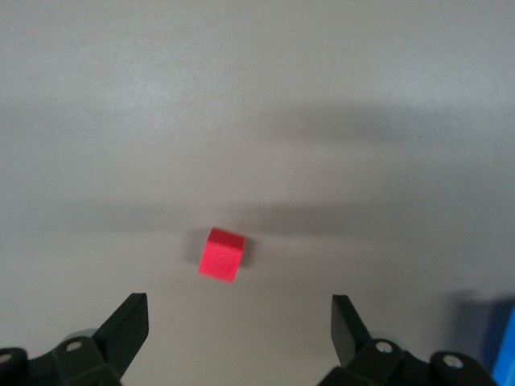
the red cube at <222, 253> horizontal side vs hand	left
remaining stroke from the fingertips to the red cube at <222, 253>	12 cm
